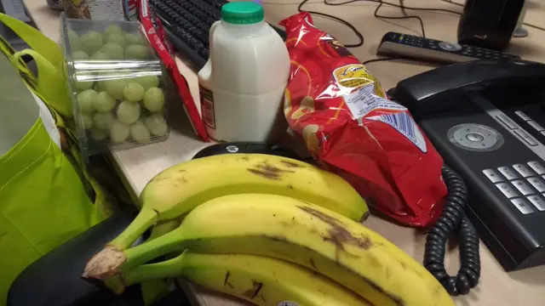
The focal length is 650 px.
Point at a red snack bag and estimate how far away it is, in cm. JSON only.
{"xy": [359, 127], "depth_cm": 49.4}
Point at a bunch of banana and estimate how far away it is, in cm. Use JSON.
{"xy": [233, 182], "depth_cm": 49.2}
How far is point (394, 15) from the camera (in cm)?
87.9
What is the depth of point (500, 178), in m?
0.50
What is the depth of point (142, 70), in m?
0.58
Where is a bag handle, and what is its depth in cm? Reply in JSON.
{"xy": [47, 82], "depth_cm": 62.7}
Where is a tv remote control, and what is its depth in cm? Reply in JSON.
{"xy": [436, 49], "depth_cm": 71.5}
